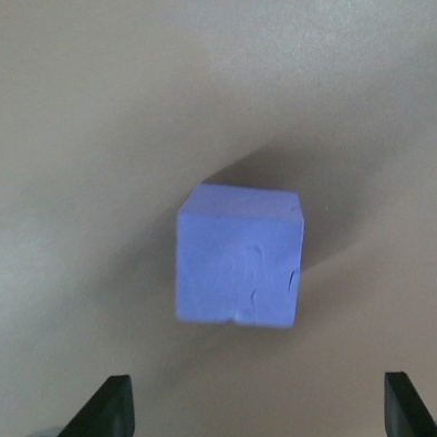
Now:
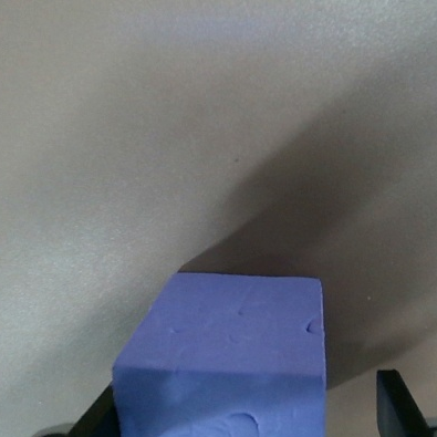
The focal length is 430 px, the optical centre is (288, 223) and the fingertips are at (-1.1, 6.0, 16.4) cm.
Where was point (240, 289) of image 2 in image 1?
[246, 192]
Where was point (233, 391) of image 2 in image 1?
[250, 232]
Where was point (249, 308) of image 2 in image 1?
[254, 199]
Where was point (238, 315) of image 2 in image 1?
[247, 203]
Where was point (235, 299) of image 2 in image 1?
[243, 197]
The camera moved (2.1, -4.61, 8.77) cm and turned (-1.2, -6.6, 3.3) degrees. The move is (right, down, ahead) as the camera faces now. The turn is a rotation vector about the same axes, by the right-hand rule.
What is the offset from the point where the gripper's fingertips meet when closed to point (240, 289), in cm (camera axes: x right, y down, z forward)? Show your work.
In image 1: (246, 192)
Lens distortion: small
Without the rotation = (246, 192) rotated by (1.2, 6.6, -3.3) degrees = (294, 184)
Shift in y = 184 - 289 = -105 px
Pixels from centre = 184 - 223 = -39 px
Depth = (focal length * move down - pixels from centre * move ahead) / shift = (430 * (-4.61) - (-39) * 8.77) / (-105) = (-1982.3 - (-342.03)) / (-105) = -1640.27 / (-105) = 15.6 cm
Right of the camera = (x - centre x) * depth / focal length = (240 - 288) * 15.6 / 430 = -1.7 cm
Down from the camera = (y - centre y) * depth / focal length = (289 - 223) * 15.6 / 430 = 2.4 cm
From the fingertips = (right, down, depth) - fingertips = (-1.7, 2.4, 15.6) - (-1.1, 6.0, 16.4) = (-0.6, -3.6, -0.8) cm
Between the fingers? no
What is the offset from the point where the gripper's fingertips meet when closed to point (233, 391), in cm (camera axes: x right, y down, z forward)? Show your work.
In image 1: (250, 232)
Lens distortion: small
Without the rotation = (250, 232) rotated by (1.2, 6.6, -3.3) degrees = (300, 224)
Shift in y = 224 - 391 = -167 px
Pixels from centre = 224 - 223 = 1 px
Depth = (focal length * move down - pixels from centre * move ahead) / shift = (430 * (-4.61) - 1 * 8.77) / (-167) = (-1982.3 - 8.77) / (-167) = -1991.07 / (-167) = 11.9 cm
Right of the camera = (x - centre x) * depth / focal length = (233 - 288) * 11.9 / 430 = -1.5 cm
Down from the camera = (y - centre y) * depth / focal length = (391 - 223) * 11.9 / 430 = 4.6 cm
From the fingertips = (right, down, depth) - fingertips = (-1.5, 4.6, 11.9) - (-1.1, 6.0, 16.4) = (-0.4, -1.4, -4.5) cm
Between the fingers? maybe
